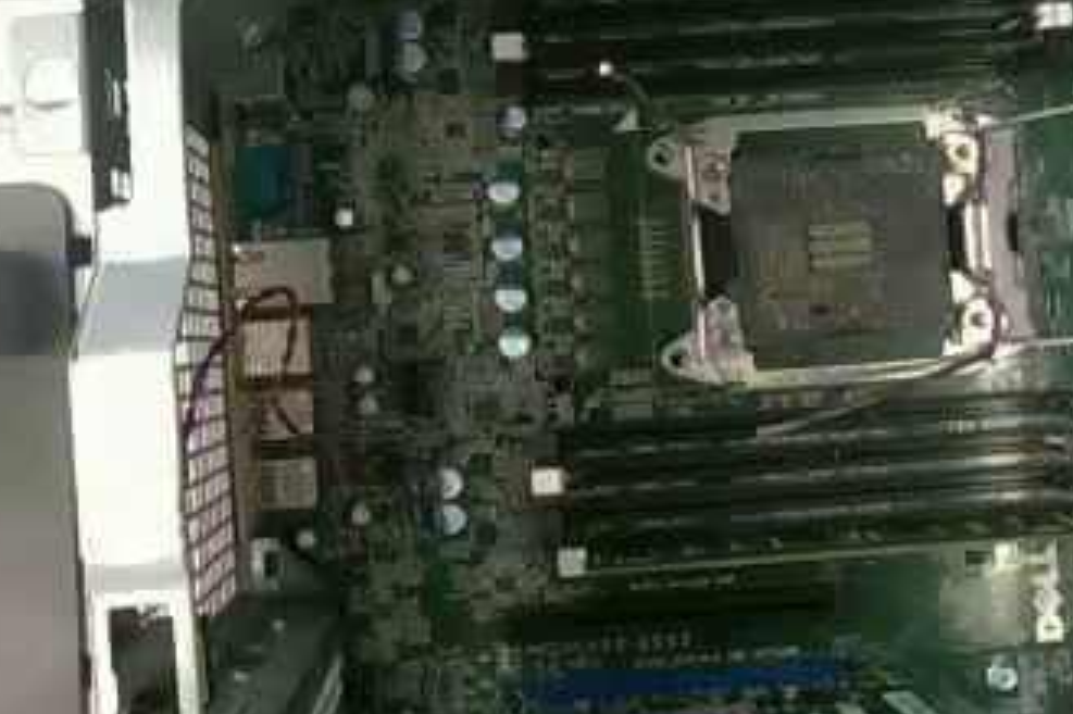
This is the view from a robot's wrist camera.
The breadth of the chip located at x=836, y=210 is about 59 millimeters.
